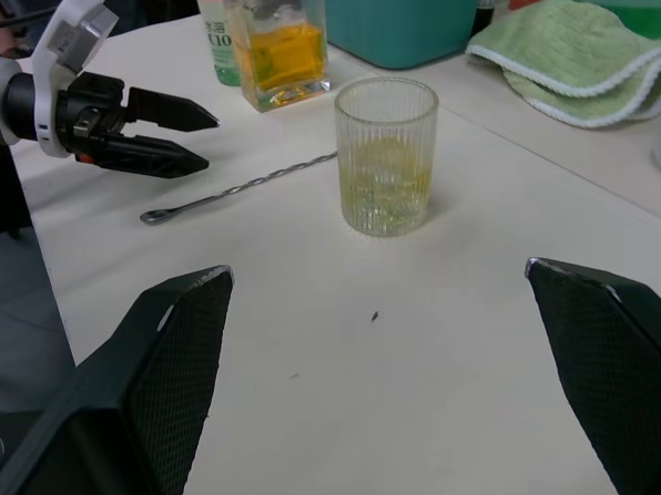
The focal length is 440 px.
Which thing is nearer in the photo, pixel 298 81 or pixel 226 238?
pixel 226 238

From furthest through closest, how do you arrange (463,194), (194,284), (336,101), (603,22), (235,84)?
(235,84) → (603,22) → (463,194) → (336,101) → (194,284)

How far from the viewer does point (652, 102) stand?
1.339ft

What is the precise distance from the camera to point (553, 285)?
92mm

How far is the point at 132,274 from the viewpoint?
306 mm

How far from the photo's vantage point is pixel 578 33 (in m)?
0.438

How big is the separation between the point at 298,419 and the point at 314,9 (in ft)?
1.242

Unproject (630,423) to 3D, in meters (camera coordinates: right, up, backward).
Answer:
(0.048, -0.028, -0.068)

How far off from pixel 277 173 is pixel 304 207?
0.052 metres

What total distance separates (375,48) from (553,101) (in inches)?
8.25

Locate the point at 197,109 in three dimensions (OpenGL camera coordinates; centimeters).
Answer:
(-12.0, 12.6, -39.6)

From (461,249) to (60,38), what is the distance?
0.315 meters

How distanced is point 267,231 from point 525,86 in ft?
1.055

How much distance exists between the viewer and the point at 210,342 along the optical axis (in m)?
0.087

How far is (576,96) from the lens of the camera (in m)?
0.419

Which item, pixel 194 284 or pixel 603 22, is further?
pixel 603 22

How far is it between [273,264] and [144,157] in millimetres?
134

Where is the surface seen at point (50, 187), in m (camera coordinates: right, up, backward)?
(-0.245, 0.052, -0.383)

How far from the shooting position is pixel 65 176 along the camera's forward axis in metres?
0.394

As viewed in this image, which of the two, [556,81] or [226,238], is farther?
[556,81]

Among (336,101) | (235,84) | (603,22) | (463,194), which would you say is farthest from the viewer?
(235,84)

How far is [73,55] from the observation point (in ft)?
1.016

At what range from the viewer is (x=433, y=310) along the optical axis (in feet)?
0.895
